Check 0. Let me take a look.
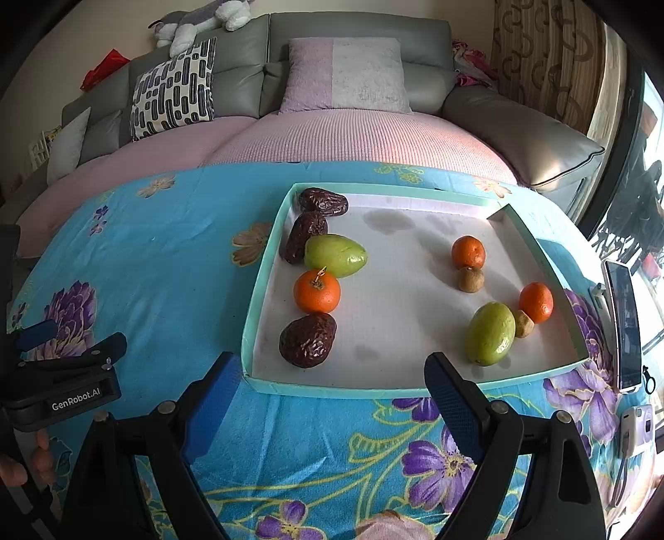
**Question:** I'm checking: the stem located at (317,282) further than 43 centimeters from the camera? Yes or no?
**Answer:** No

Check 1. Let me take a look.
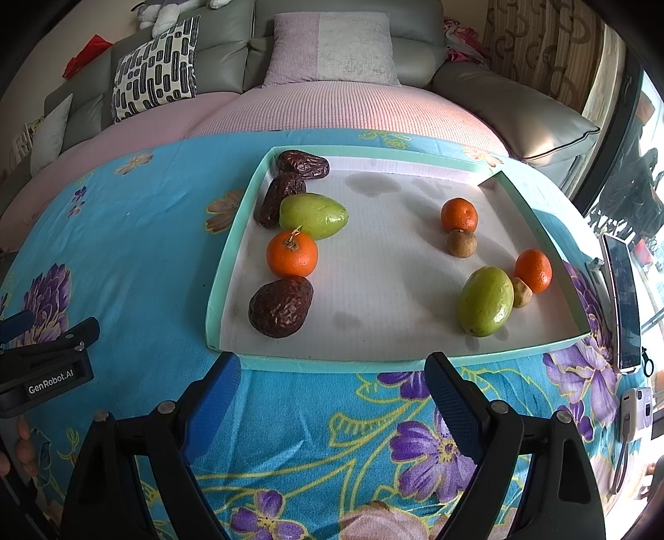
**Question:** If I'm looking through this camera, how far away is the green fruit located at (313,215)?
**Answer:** 18.1 centimeters

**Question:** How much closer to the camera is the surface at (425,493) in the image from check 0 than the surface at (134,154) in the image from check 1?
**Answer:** 22.7 centimeters

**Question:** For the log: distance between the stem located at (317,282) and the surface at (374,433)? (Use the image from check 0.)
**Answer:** 11.5 centimeters

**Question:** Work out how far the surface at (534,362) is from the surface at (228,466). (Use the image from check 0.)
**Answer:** 26.0 centimeters

